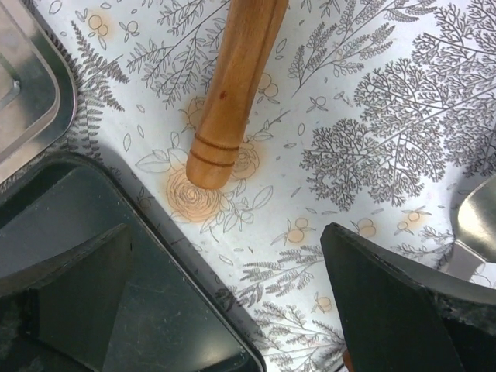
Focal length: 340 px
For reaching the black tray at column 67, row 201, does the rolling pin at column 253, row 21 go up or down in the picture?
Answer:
down
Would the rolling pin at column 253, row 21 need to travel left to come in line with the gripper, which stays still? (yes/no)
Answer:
yes
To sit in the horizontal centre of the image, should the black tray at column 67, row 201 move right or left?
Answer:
right
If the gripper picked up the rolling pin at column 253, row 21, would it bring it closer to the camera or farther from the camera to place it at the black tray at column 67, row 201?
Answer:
farther
